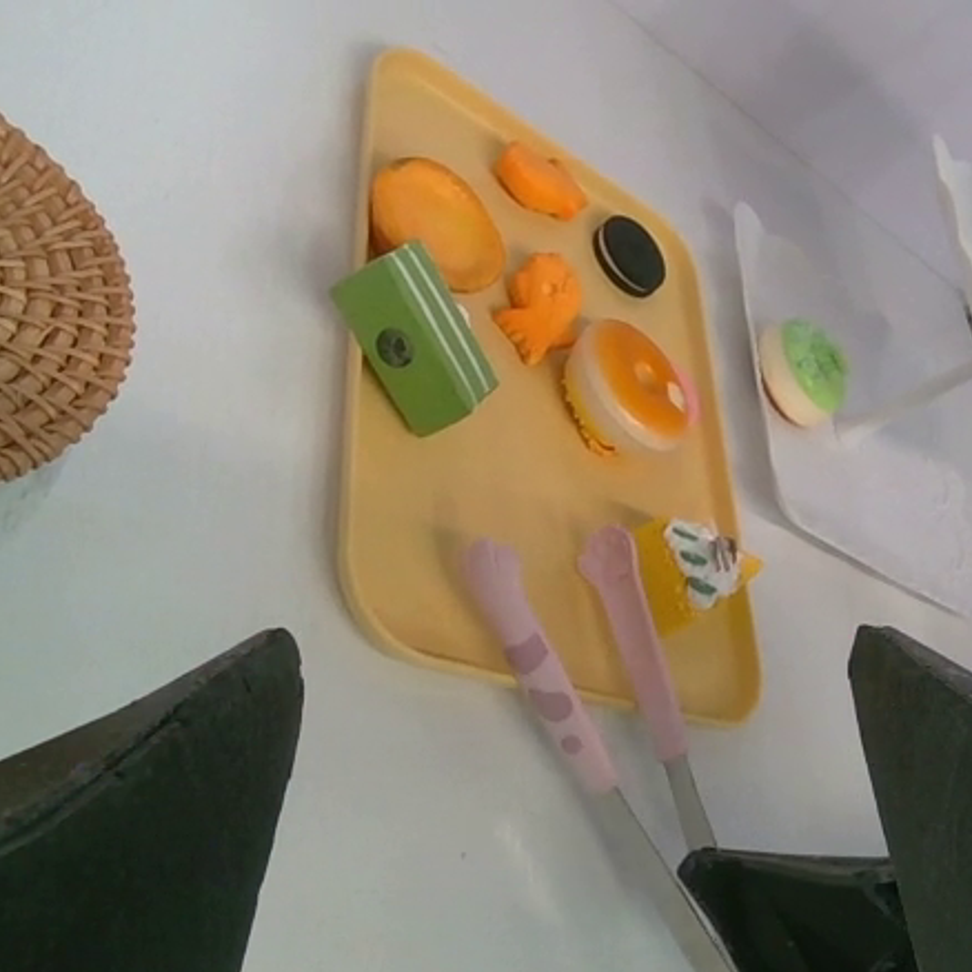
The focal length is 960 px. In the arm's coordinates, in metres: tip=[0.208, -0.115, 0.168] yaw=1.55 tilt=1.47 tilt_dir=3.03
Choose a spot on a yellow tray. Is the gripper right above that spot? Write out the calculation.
Yellow tray: at (500, 478)
Spot straight below the gripper: (155, 841)
Offset right in the picture ≈ 0.106 m
Offset up in the picture ≈ 0.167 m
Picture right, in the arm's axes = (cos(yaw), sin(yaw)) = (cos(1.55), sin(1.55)) = (0.021, 1.000)
Picture up, in the arm's axes = (-sin(yaw), cos(yaw)) = (-1.000, 0.021)
Move = offset right × picture right + offset up × picture up = 0.106 × (0.021, 1.000) + 0.167 × (-1.000, 0.021) = (-0.165, 0.110) m
New position = tip + move = (0.208, -0.115) + (-0.165, 0.110) = (0.043, -0.005) m
Length of the move = √((-0.165)² + 0.110²) = 0.198 m
Lined up (within 0.02 m)? 0.198 ≥ 0.02, so no
